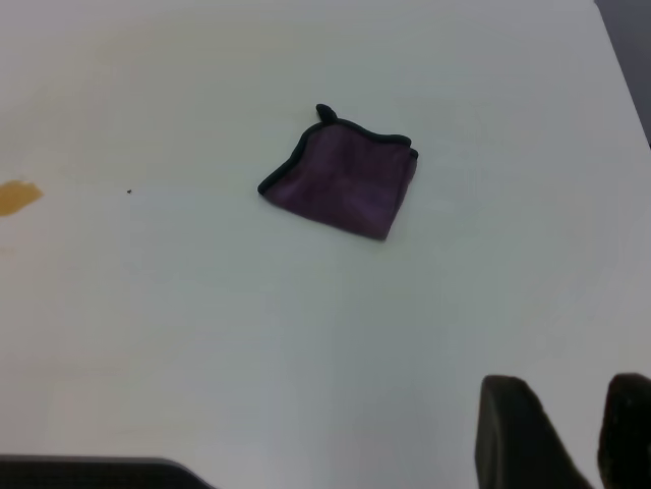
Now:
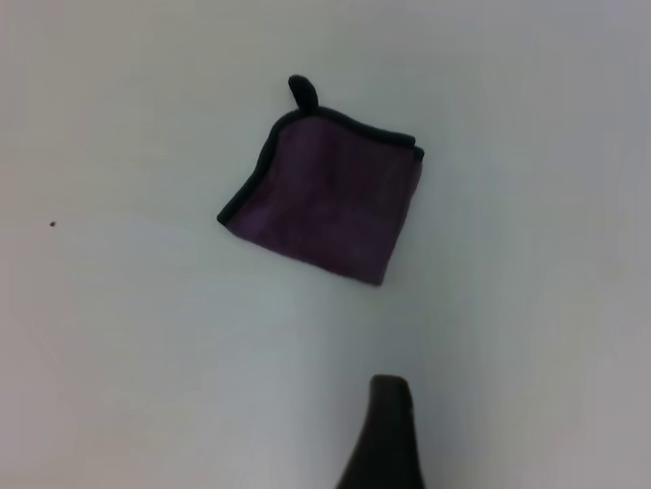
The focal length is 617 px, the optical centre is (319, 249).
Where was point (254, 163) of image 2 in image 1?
[289, 154]
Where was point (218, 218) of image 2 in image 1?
[258, 189]
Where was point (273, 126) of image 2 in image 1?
[303, 133]
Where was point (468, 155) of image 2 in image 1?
[453, 160]
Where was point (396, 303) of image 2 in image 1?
[398, 255]
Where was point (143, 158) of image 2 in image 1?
[202, 151]
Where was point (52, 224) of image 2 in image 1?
[129, 191]
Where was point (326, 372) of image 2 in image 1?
[340, 301]
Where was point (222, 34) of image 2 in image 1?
[266, 80]
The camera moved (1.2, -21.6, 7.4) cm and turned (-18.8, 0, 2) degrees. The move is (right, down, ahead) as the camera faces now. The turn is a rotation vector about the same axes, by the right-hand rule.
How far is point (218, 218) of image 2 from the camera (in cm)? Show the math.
Same point in image 1: (258, 189)
Lens distortion: small
Without the rotation = (258, 189) rotated by (18.8, 0, -2) degrees = (246, -28)
Parallax in y = -28 - 218 = -246 px
Pixels from centre = -28 - 249 = -277 px
Depth = (focal length * move down - pixels from centre * move ahead) / parallax = (617 * (-21.6) - (-277) * 7.4) / (-246) = (-13327.2 - (-2049.8)) / (-246) = -11277.4 / (-246) = 45.8 cm
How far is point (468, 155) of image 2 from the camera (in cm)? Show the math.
Same point in image 1: (453, 160)
Lens distortion: small
Without the rotation = (453, 160) rotated by (18.8, 0, -2) degrees = (461, -71)
Parallax in y = -71 - 155 = -226 px
Pixels from centre = -71 - 249 = -320 px
Depth = (focal length * move down - pixels from centre * move ahead) / parallax = (617 * (-21.6) - (-320) * 7.4) / (-226) = (-13327.2 - (-2368)) / (-226) = -10959.2 / (-226) = 48.5 cm
